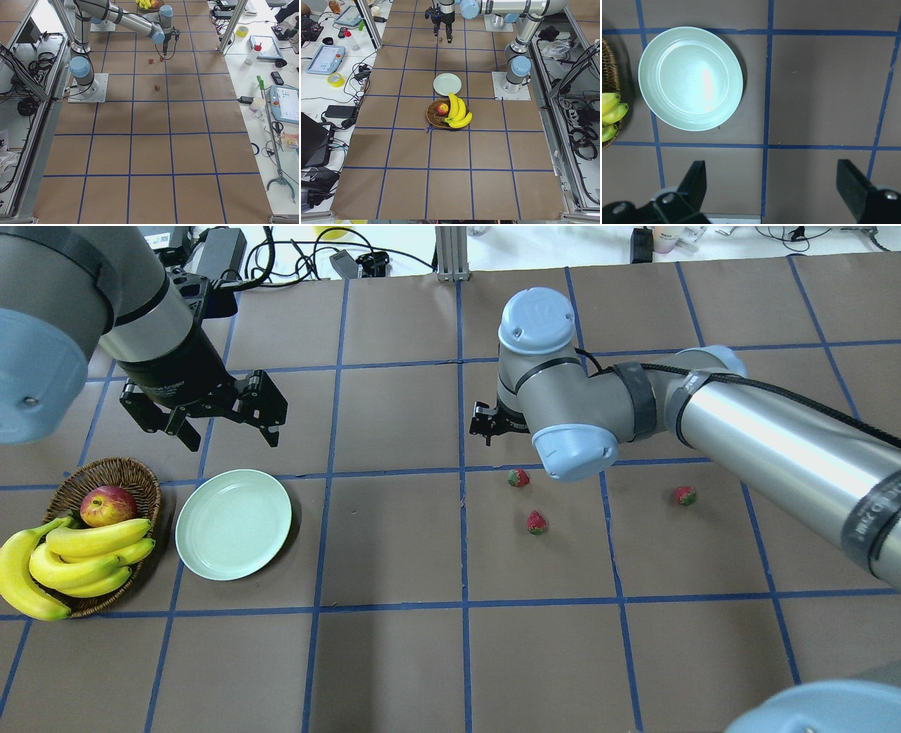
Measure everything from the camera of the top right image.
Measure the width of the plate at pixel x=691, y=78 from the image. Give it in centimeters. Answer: About 19.5 centimeters.
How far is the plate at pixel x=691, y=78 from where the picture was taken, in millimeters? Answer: About 426 millimeters.
